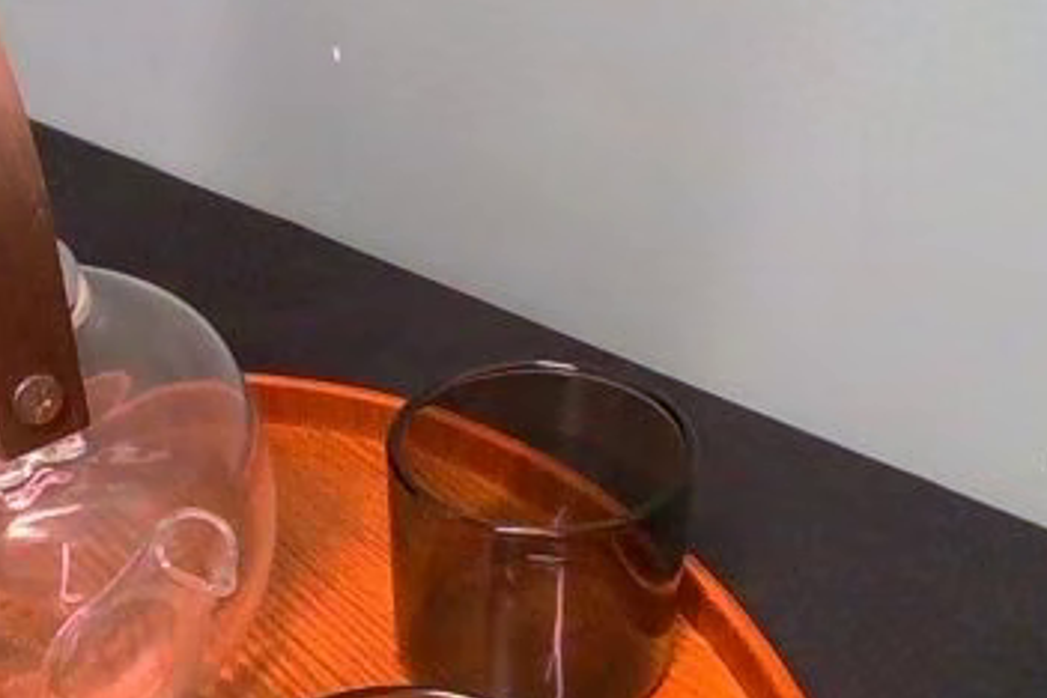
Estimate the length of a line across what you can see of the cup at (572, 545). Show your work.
True size ≈ 6.3 cm
Opposite edges: (395, 545), (687, 545)
Size in the image = 687 - 395 = 292 px
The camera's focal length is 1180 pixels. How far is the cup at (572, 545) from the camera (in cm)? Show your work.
Depth = focal length × true size / size in the image = 1180 × 6.3 / 292 = 25.5 cm
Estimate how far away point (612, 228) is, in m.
0.411
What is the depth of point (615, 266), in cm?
41.7
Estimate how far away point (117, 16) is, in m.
0.583
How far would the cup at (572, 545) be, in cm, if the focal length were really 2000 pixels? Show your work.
Depth = focal length × true size / size in the image = 2000 × 6.3 / 292 = 43.2 cm
